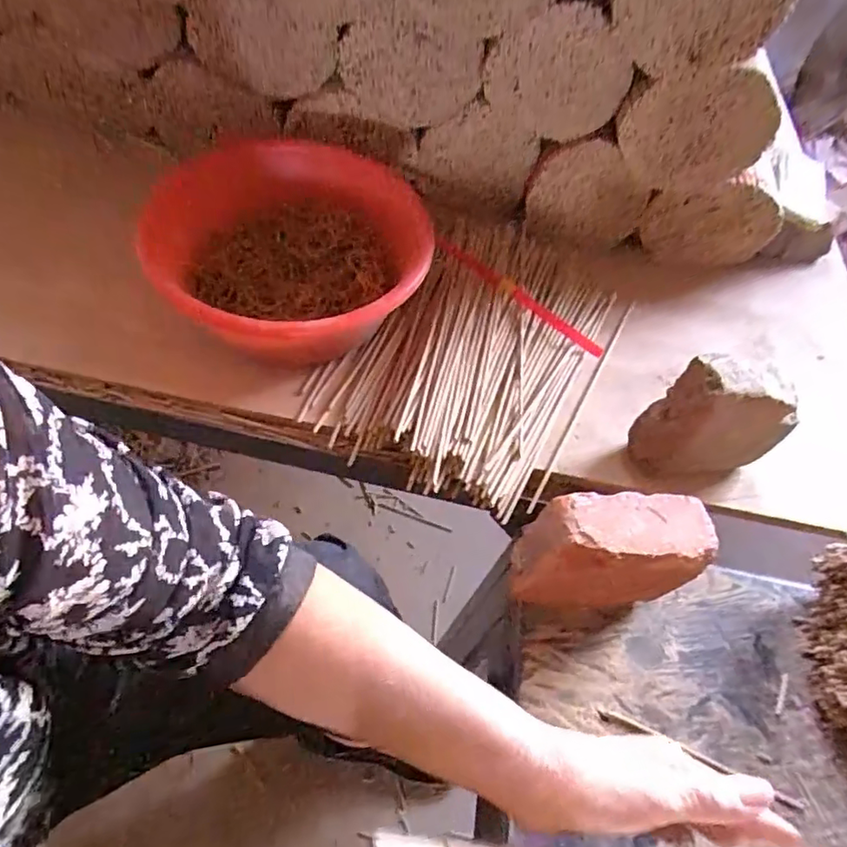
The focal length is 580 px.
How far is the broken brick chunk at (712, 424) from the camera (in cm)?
51.0
